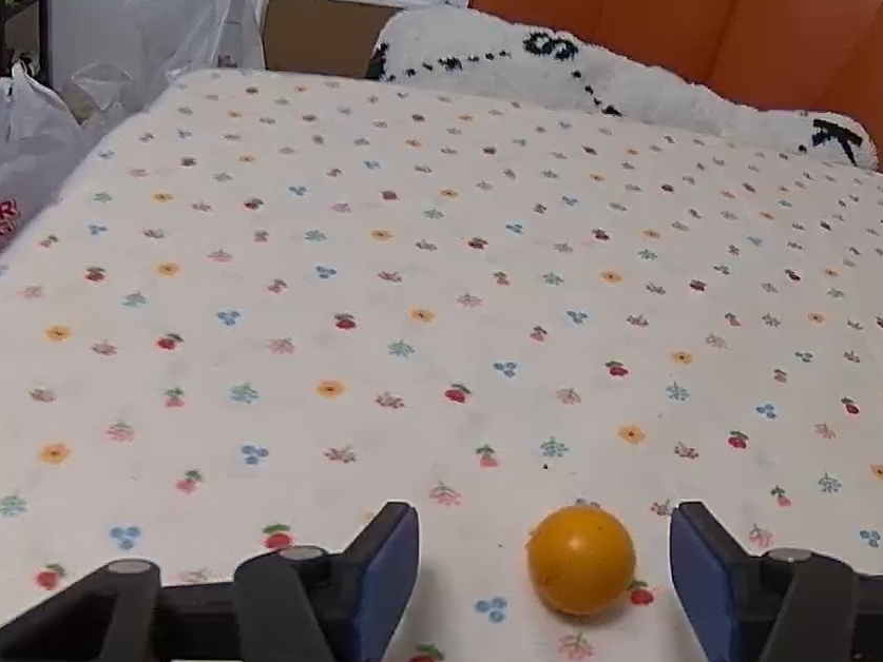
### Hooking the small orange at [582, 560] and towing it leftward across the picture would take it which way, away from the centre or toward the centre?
Toward the centre.

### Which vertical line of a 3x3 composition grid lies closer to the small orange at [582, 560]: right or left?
Right.

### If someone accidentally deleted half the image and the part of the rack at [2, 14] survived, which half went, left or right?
Right.

